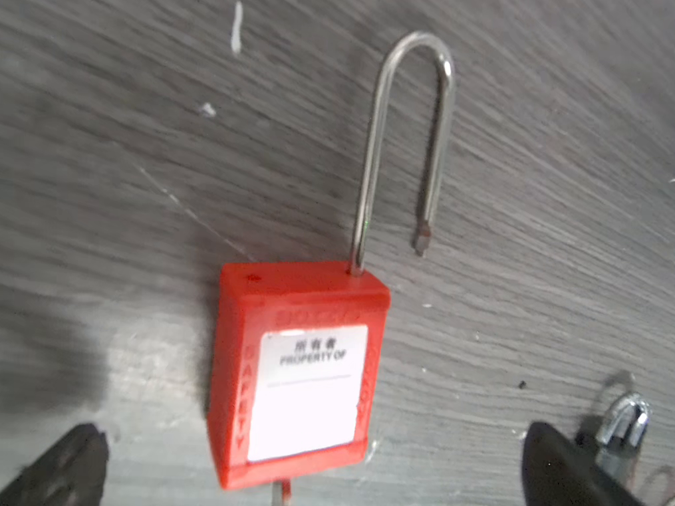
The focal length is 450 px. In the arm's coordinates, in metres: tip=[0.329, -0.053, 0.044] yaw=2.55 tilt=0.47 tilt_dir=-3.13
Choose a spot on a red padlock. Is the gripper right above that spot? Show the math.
Red padlock: at (298, 376)
Spot straight below the gripper: (286, 423)
Gap right in the picture: about 0.002 m
Gap up in the picture: about 0.011 m
Picture right, in the arm's axes = (cos(yaw), sin(yaw)) = (cos(2.55), sin(2.55)) = (-0.830, 0.558)
Picture up, in the arm's axes = (-sin(yaw), cos(yaw)) = (-0.558, -0.830)
Move = gap right * picture right + gap up * picture up = 0.002 * (-0.830, 0.558) + 0.011 * (-0.558, -0.830) = (-0.008, -0.008) m
New position = tip + move = (0.329, -0.053) + (-0.008, -0.008) = (0.321, -0.061) m
Length of the move = sqrt((-0.008)^2 + (-0.008)^2) = 0.011 m
Lined up (within 0.02 m)? 0.011 < 0.02, so yes
